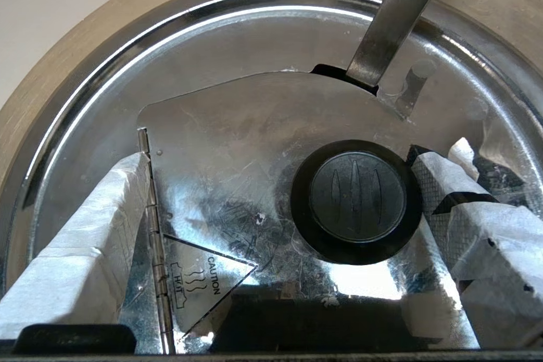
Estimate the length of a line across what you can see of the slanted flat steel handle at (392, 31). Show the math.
True span ≈ 1.5 cm
Edge pixels: (372, 19), (405, 39)
Apparent span = √((405 - 372)² + (39 - 19)²) = 39 px
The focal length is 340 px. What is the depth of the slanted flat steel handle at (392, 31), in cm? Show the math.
Depth = focal length · true span / apparent span = 340 · 1.5 / 39 = 13.1 cm
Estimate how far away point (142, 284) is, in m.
0.106
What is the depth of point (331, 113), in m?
0.145
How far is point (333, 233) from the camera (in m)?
0.107
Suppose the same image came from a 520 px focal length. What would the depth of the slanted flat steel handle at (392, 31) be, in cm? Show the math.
Depth = focal length · true span / apparent span = 520 · 1.5 / 39 = 20.0 cm
